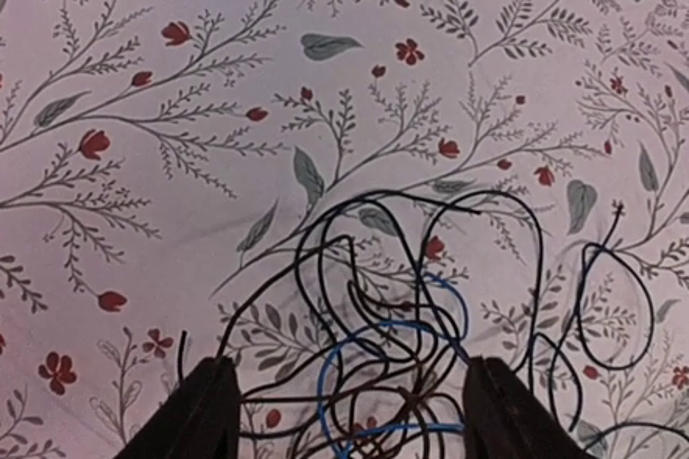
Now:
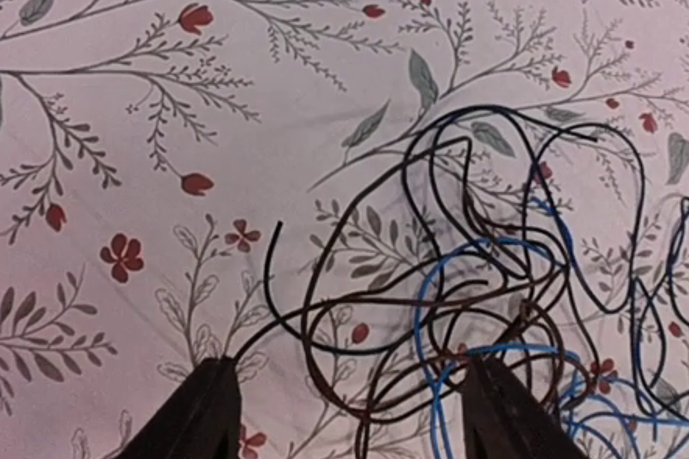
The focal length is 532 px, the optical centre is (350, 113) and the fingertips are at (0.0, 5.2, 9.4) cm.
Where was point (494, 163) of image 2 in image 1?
[385, 245]
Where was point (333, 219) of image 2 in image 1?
[236, 319]
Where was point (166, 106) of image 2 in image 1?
[77, 233]
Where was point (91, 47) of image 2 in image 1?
[6, 182]
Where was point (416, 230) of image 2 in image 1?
[314, 320]
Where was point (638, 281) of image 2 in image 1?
[540, 336]
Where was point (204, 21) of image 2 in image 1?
[103, 146]
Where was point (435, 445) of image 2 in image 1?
out of view
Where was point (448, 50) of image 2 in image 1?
[331, 142]
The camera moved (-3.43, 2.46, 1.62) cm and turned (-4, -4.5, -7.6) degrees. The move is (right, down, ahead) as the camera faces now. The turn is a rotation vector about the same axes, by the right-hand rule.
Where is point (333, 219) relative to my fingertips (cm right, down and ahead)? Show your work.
Same point in image 1: (236, 319)
Lens distortion: too large to triangulate
Estimated depth ≈ 19.8 cm
Right of the camera = (x − centre x) × depth / focal length = (333 − 350) × 19.8 / 532 = -0.6 cm
Down from the camera = (y − centre y) × depth / focal length = (219 − 113) × 19.8 / 532 = 3.9 cm
Offset = (right, down, depth) − fingertips = (-0.6, 3.9, 19.8) − (0.0, 5.2, 9.4) = (-0.6, -1.3, 10.4) cm
Between the fingers? no
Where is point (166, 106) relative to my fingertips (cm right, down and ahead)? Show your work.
Same point in image 1: (77, 233)
Lens distortion: too large to triangulate
Estimated depth ≈ 20.4 cm
Right of the camera ≈ -7.4 cm
Down from the camera ≈ -0.2 cm
Offset = (right, down, depth) − fingertips = (-7.4, -0.2, 20.4) − (0.0, 5.2, 9.4) = (-7.4, -5.4, 11.0) cm
Between the fingers? no
